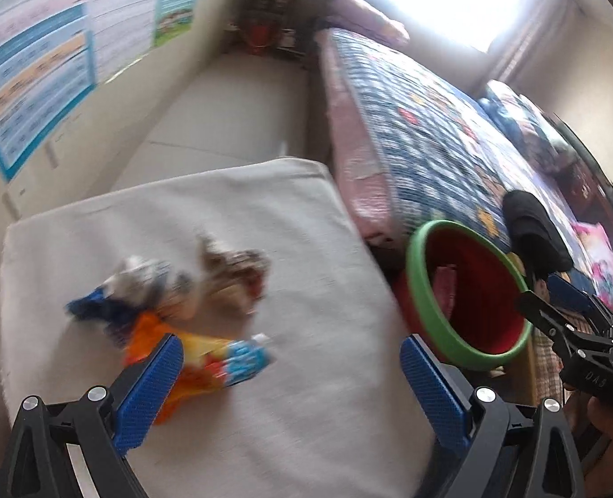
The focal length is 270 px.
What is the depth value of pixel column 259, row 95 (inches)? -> 55.2 inches
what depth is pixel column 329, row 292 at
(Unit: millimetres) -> 348 millimetres
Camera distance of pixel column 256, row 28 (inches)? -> 62.2 inches
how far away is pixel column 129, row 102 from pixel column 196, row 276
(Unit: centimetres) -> 89.3 centimetres
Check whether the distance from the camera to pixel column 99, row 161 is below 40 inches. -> yep
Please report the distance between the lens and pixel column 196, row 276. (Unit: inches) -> 11.8 inches
